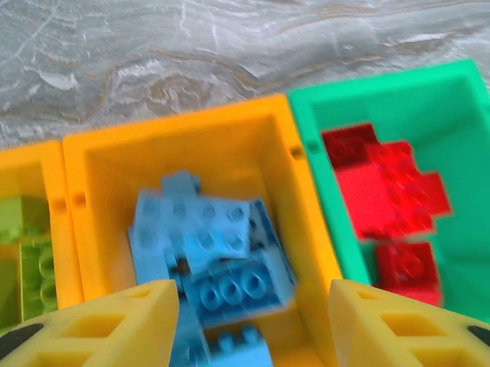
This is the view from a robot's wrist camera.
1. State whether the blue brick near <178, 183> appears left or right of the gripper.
Left, I think.
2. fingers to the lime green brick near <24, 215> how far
Something like 6.6 inches.
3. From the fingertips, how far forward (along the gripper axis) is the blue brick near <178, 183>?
About 4.2 inches, forward only.
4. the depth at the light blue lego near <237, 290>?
Somewhere near 6.8 inches.
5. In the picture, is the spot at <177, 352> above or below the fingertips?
The spot at <177, 352> appears below the fingertips in the picture.
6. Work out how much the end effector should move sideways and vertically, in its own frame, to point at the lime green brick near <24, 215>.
It's 5.5 inches left and 1.0 inches down in the gripper's frame.
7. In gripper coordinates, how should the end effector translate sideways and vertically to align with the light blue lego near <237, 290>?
In gripper coordinates, pointing the fingers straight at the light blue lego near <237, 290> calls for a shift of 0.3 inches left and 2.3 inches down.
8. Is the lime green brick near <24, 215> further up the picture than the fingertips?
Yes.
